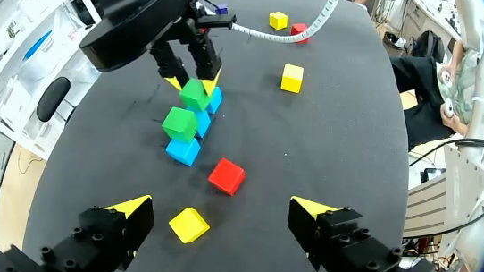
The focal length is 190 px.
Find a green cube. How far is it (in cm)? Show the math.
Position in the image: (180, 122)
Endpoints: (175, 138), (185, 110)
Size in pixels = √((185 − 175)² + (138 − 110)²) = 30 px
Physical size ≈ 3.6 cm
Distance = focal length × physical size / size in pixels = 190 × 3.6 / 30 = 22.8 cm
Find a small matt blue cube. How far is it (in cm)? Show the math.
Position in the image: (185, 152)
Endpoints: (169, 141), (196, 155)
Size in pixels = √((196 − 169)² + (155 − 141)²) = 30 px
Physical size ≈ 3.9 cm
Distance = focal length × physical size / size in pixels = 190 × 3.9 / 30 = 24.7 cm
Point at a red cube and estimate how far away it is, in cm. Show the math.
Position in the image: (226, 175)
Endpoints: (215, 168), (240, 184)
Size in pixels = √((240 − 215)² + (184 − 168)²) = 30 px
Physical size ≈ 3.3 cm
Distance = focal length × physical size / size in pixels = 190 × 3.3 / 30 = 20.9 cm
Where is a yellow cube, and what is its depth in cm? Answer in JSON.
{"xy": [188, 225], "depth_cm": 18.3}
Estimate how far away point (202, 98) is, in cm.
23.6
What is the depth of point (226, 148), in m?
0.252
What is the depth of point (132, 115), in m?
0.311
